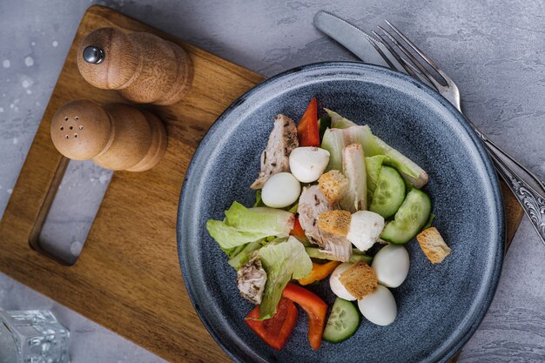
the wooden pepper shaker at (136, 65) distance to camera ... 25.2 inches
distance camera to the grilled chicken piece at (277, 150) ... 26.1 inches
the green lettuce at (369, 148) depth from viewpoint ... 25.7 inches
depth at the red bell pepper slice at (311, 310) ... 26.0 inches
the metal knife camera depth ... 27.1 inches
